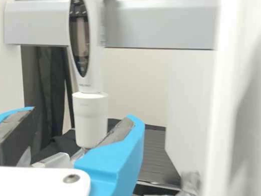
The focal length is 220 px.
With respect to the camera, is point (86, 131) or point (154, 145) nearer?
point (86, 131)

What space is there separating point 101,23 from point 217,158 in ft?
0.560

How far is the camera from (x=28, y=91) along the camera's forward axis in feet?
3.595

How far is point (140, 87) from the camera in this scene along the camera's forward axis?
1088mm

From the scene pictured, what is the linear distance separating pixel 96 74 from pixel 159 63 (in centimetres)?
82.8

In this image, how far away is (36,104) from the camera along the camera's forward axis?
3.768ft

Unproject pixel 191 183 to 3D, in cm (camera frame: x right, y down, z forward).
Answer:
(9.5, 13.3, 33.6)

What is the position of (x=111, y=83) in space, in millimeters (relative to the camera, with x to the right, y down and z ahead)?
(-96, -76, 1146)

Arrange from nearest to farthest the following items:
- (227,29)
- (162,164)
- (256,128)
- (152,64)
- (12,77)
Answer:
(227,29), (256,128), (12,77), (162,164), (152,64)

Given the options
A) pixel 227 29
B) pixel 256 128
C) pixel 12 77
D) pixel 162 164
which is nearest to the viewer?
pixel 227 29

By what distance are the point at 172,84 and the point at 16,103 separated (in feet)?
0.983

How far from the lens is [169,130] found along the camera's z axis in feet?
1.658

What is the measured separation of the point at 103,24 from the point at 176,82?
0.852 feet

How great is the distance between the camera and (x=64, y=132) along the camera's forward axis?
134.4 cm

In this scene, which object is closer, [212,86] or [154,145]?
[212,86]

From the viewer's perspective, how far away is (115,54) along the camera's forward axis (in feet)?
3.565

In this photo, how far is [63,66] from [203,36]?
3.670 ft

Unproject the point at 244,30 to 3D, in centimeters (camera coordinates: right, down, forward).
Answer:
(13.0, -7.7, 24.5)

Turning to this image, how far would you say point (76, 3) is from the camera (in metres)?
0.202

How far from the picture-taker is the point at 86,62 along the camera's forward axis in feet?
0.698

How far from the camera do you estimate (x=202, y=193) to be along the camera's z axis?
0.713 ft

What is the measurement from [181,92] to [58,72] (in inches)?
37.93

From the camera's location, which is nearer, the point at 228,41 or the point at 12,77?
the point at 228,41
